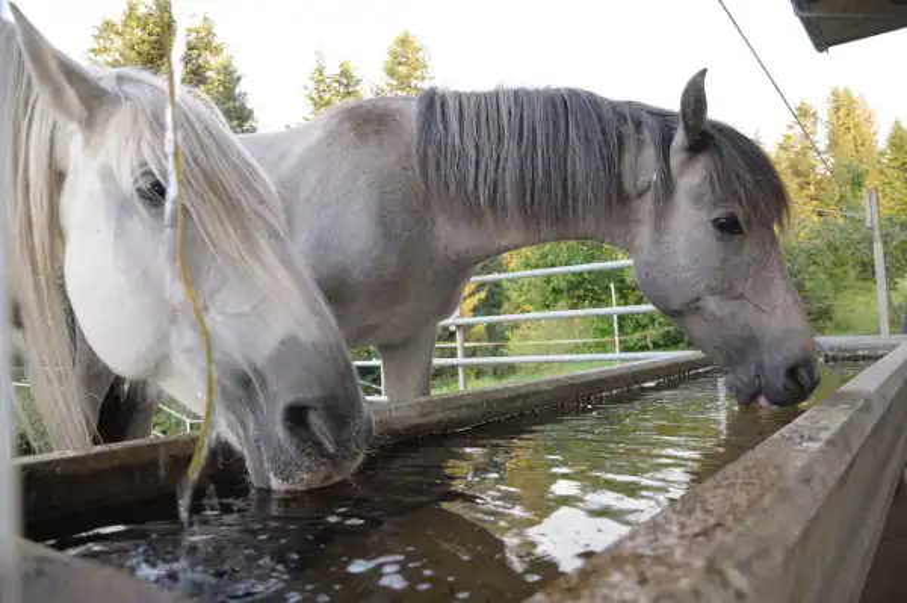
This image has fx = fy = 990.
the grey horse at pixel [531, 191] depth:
2.25 m
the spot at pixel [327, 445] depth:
1.34 m
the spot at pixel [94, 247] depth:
1.46 m
